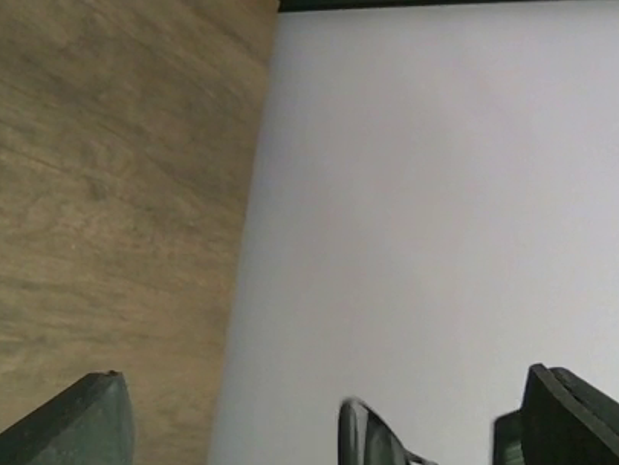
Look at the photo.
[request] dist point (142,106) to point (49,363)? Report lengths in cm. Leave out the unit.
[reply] 21.8
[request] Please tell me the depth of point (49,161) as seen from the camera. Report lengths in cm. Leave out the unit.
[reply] 42.2
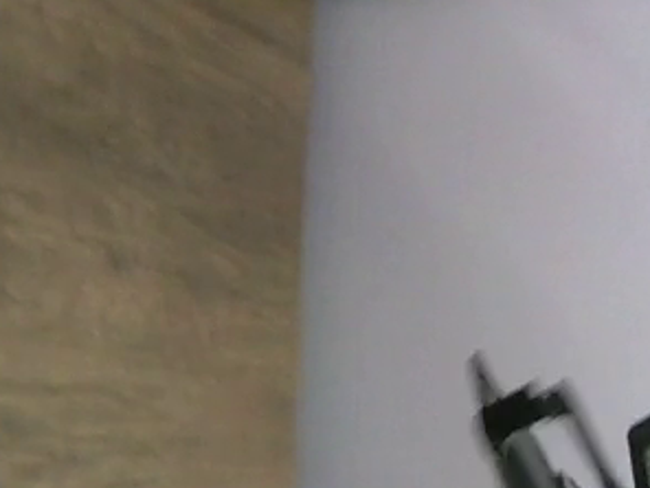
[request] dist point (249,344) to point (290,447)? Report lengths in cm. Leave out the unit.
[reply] 11.1
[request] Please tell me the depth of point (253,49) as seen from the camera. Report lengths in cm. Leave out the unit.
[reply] 70.1
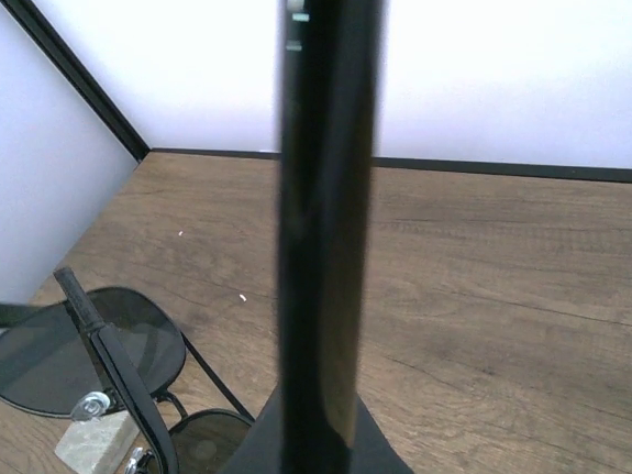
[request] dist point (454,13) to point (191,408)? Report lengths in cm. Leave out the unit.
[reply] 49.6
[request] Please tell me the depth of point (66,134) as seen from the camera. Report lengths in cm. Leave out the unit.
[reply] 76.5
